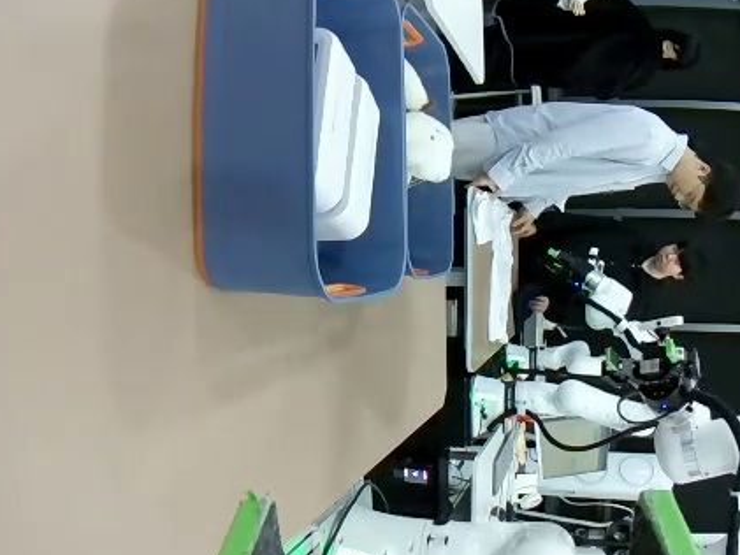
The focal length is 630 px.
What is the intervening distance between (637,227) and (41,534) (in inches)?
191.32

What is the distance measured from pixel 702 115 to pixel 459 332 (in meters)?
3.629

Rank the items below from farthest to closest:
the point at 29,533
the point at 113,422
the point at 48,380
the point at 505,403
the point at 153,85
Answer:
the point at 505,403
the point at 153,85
the point at 113,422
the point at 48,380
the point at 29,533

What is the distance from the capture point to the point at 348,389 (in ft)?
2.281

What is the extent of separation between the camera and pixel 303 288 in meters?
0.418

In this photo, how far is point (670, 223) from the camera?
445.6cm

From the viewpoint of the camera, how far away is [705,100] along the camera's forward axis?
14.551ft

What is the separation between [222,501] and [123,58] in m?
0.318

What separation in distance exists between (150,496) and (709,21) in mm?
5477

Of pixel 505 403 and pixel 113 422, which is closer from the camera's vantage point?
pixel 113 422

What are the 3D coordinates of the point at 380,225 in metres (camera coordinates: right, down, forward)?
(0.009, -0.049, 0.597)

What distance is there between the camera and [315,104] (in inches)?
17.54

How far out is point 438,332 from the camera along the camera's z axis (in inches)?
43.08

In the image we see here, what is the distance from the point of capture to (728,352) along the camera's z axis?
421.0 cm

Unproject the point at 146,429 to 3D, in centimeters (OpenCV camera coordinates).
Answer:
(-14.3, 9.2, 37.6)

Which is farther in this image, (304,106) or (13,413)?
(304,106)

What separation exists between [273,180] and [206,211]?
6.1 centimetres

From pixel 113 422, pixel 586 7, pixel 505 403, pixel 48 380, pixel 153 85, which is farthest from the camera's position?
pixel 586 7

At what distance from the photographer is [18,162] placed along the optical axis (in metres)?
0.290

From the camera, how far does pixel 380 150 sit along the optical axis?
1.965 feet

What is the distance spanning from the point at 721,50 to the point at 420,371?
4.814 metres

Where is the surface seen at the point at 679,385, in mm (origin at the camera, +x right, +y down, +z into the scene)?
(469, 157, 873)

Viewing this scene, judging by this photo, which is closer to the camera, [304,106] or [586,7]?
[304,106]
